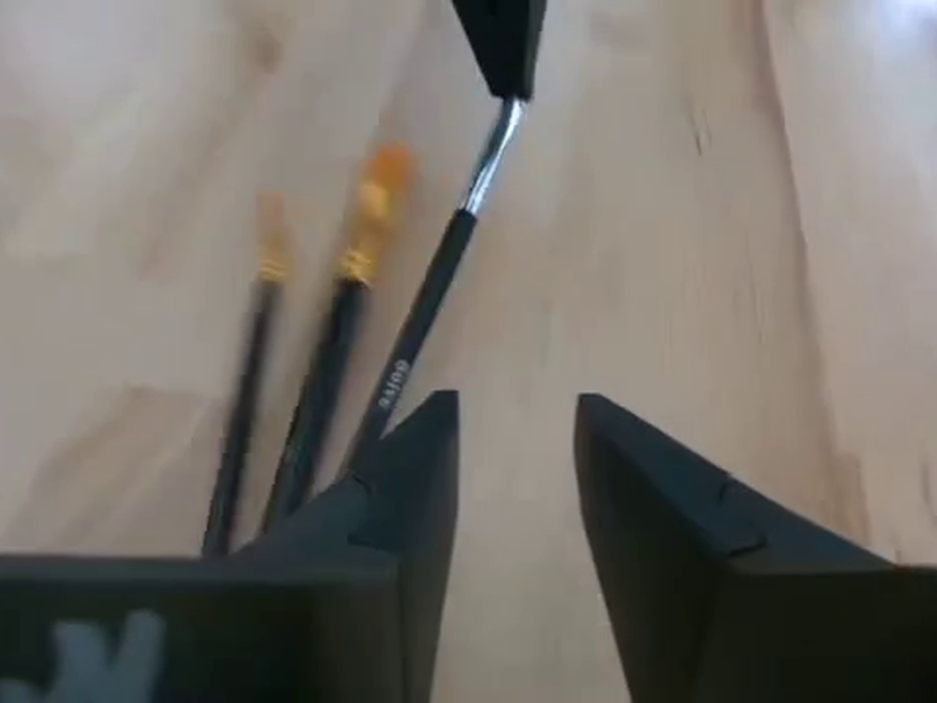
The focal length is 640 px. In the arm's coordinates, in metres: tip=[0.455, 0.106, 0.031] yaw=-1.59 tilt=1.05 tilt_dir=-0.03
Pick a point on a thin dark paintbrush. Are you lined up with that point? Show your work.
Thin dark paintbrush: at (387, 174)
Going straight down, the gripper lands at: (511, 548)
Error right in the image ≈ -0.036 m
Error up in the image ≈ 0.114 m
Image right, in the arm's axes = (cos(yaw), sin(yaw)) = (cos(-1.59), sin(-1.59)) = (-0.019, -1.000)
Image up, in the arm's axes = (-sin(yaw), cos(yaw)) = (1.000, -0.019)
Move = error right · image right + error up · image up = -0.036 · (-0.019, -1.000) + 0.114 · (1.000, -0.019) = (0.115, 0.034) m
Goal = tip + move = (0.455, 0.106) + (0.115, 0.034) = (0.570, 0.140) m
Length of the move = √(0.115² + 0.034²) = 0.120 m
Lined up (within 0.02 m)? 0.120 ≥ 0.02, so no
